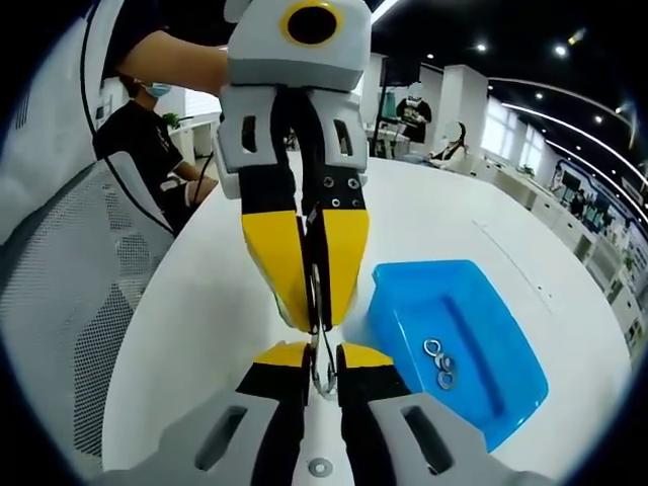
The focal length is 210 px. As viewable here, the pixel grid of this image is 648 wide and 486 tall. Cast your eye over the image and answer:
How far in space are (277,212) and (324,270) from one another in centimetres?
2.9

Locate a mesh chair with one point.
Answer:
(62, 305)

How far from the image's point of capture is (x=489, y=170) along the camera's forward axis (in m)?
2.306

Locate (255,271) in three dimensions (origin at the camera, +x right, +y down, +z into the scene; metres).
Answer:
(-0.077, 0.026, 0.226)

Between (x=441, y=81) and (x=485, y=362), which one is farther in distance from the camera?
(x=441, y=81)

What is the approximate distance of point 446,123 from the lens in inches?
124.85

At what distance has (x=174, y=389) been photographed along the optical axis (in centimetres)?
10.8

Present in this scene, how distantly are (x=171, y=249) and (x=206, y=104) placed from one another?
15.343 ft

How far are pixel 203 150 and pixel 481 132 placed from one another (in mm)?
5527

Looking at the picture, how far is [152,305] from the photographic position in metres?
0.164

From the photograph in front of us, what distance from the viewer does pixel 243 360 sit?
0.474 ft

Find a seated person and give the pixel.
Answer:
(152, 138)

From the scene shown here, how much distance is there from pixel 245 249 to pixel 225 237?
43 millimetres

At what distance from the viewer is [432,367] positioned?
0.148 metres

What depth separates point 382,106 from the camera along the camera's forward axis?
1.567m

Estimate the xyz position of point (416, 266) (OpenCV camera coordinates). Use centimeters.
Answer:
(8.1, 1.7, 18.0)

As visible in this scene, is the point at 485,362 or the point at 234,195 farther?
the point at 485,362

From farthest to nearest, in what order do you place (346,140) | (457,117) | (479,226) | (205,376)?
(457,117) → (479,226) → (205,376) → (346,140)

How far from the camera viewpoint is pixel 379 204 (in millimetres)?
405
